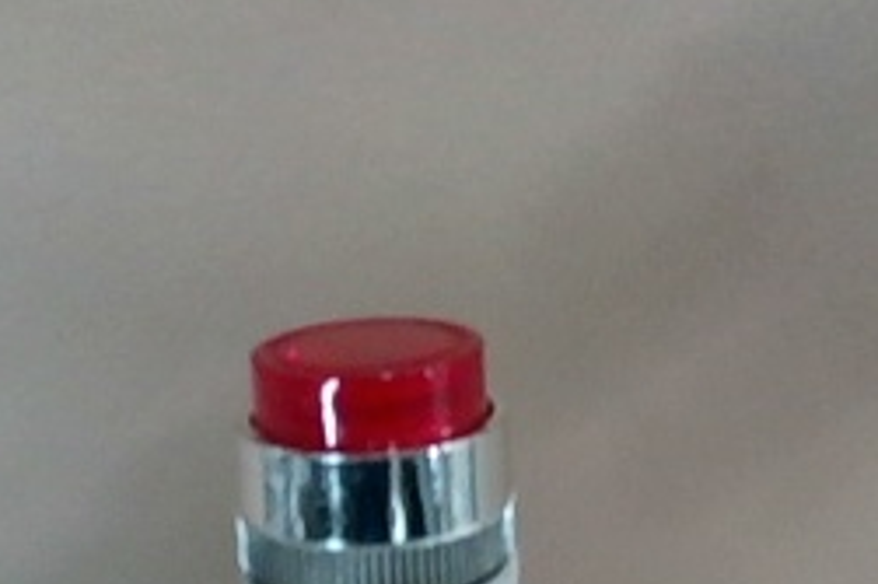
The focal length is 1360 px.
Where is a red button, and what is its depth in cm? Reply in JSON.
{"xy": [351, 386], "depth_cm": 13.1}
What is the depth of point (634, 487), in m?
0.248
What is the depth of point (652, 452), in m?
0.247
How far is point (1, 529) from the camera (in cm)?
24.9
